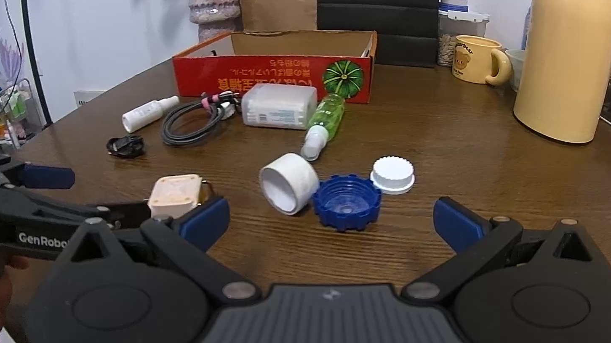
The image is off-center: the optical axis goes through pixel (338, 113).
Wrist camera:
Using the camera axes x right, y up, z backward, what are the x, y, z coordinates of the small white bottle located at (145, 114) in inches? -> -10.5, 0.6, -15.3
